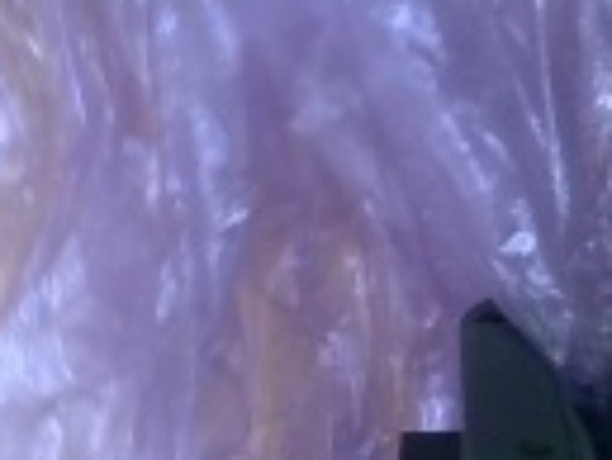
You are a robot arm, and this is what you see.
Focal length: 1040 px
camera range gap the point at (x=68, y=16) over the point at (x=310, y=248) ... 2.7 cm
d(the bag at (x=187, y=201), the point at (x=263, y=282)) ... 1.4 cm
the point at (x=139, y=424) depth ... 9.8 cm
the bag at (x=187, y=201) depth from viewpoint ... 11.3 cm
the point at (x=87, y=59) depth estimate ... 13.0 cm
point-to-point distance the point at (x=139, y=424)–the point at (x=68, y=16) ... 5.9 cm
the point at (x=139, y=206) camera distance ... 11.4 cm
